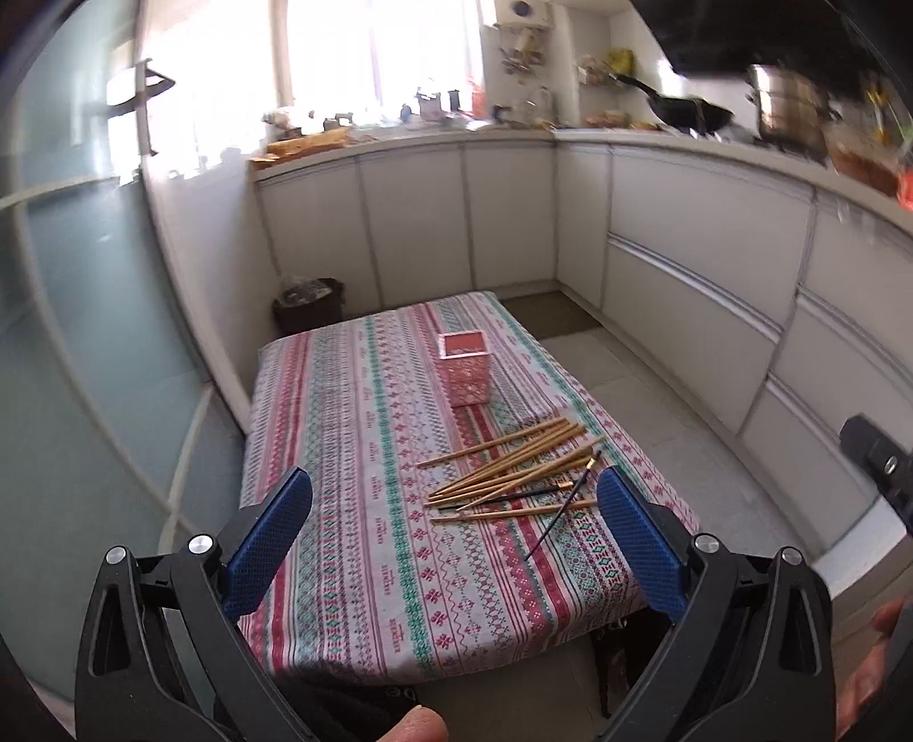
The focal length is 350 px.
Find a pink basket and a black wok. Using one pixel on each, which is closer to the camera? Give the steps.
Pink basket: at (461, 364), depth ≈ 54.9 cm
Black wok: at (683, 114), depth ≈ 69.6 cm
Depths: 54.9 < 69.6
Closer: pink basket
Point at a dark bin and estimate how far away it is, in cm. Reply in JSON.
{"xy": [296, 315], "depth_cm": 109.2}
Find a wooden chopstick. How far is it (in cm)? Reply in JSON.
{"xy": [534, 428], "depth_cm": 53.9}
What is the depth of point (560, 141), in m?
1.156
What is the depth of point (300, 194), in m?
1.076
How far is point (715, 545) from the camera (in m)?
0.063
